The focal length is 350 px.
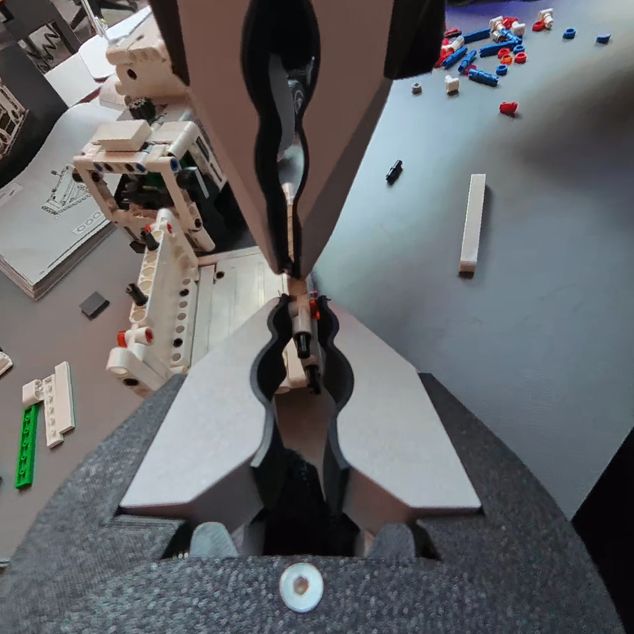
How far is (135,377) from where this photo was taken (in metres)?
0.122

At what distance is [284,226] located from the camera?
0.129 metres

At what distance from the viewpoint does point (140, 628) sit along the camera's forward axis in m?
0.042

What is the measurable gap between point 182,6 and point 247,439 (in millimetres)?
120

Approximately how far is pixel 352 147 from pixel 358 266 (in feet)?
0.344

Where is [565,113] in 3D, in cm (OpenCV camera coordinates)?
(15.8, -12.8, 24.1)

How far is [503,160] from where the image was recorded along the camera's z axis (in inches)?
9.12

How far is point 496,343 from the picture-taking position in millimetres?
169

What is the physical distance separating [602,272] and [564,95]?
0.480 feet

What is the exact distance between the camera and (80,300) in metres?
0.251

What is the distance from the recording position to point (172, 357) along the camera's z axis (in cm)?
15.8

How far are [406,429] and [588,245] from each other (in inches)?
6.72

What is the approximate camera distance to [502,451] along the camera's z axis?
2.89 inches

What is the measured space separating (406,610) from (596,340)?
16.2 cm

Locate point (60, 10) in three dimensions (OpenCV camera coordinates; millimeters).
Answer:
(-2080, -2447, 2989)

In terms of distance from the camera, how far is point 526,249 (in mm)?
193

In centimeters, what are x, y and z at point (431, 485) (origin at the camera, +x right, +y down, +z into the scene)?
(2.2, 3.3, 6.6)
